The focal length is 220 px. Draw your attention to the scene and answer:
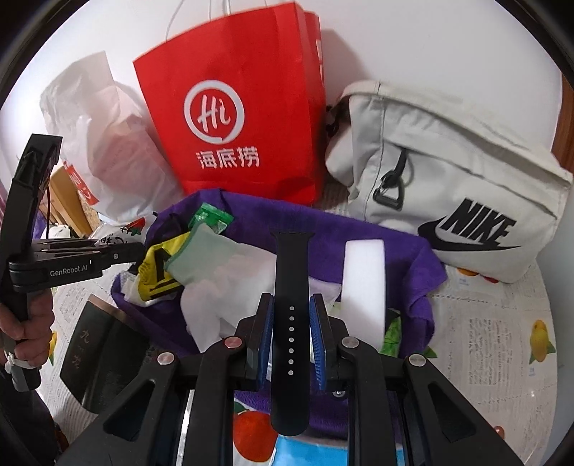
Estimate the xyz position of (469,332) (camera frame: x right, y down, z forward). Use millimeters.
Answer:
(191, 96, 167)

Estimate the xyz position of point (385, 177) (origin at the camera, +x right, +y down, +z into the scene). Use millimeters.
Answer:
(95, -68, 203)

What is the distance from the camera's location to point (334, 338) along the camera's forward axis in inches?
3.27

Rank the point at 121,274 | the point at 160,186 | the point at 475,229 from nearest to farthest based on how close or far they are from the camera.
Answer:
the point at 475,229, the point at 121,274, the point at 160,186

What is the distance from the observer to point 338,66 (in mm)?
236

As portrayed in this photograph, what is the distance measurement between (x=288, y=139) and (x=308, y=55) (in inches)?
4.02

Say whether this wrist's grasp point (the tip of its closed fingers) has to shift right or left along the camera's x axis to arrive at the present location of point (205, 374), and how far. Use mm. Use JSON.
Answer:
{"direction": "left", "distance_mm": 28}

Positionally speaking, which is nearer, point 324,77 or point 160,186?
point 324,77

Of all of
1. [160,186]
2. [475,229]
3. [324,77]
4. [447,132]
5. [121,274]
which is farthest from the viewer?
[160,186]

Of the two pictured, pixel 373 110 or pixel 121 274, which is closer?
pixel 373 110

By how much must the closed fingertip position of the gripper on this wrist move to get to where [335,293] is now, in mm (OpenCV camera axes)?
(36, 6, 55)

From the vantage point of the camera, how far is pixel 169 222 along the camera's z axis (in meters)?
0.259

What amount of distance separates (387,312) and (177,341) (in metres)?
0.202

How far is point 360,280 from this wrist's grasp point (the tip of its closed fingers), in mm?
47

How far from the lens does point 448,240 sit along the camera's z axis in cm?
19.2

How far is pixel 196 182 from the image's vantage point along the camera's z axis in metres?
0.311

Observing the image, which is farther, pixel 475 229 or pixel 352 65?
pixel 352 65

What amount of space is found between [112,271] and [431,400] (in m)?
0.406

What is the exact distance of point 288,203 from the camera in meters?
0.270

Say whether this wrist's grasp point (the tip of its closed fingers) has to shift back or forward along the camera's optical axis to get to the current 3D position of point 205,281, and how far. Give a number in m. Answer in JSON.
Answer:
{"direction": "forward", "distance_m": 0.058}

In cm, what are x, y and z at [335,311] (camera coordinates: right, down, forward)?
(3.7, 5.7, 17.7)

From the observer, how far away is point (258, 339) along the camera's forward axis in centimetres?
7.9

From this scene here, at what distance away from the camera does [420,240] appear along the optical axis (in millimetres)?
211

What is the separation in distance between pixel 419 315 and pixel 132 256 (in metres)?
0.266

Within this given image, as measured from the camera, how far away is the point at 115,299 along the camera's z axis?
0.641ft

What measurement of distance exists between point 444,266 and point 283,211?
21.5 centimetres

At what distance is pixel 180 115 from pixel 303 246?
236 millimetres
